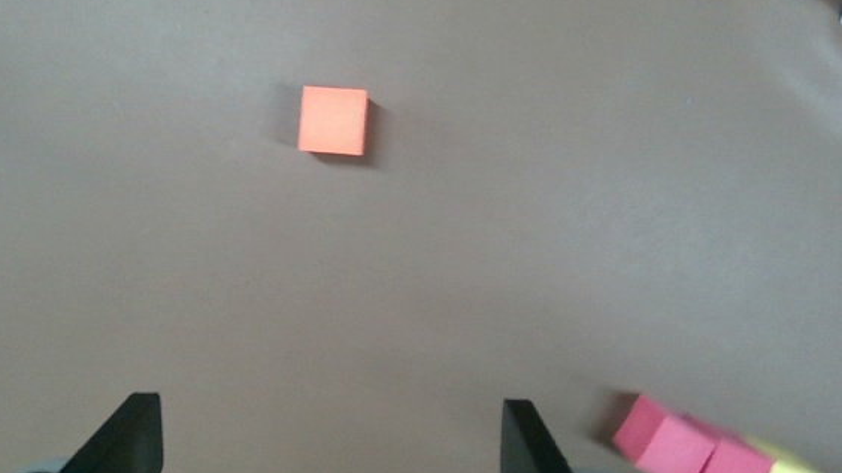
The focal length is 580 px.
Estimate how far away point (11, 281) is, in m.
0.637
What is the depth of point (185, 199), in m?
0.625
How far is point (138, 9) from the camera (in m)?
0.611
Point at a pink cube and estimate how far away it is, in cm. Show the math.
Location: (657, 439)
Edges: (647, 472), (680, 417)
Size in pixels = sqrt((680 - 647)^2 + (472 - 417)^2) = 64 px
Actual size ≈ 6.3 cm
Depth = focal length * actual size / size in pixels = 580 * 6.3 / 64 = 57.1 cm
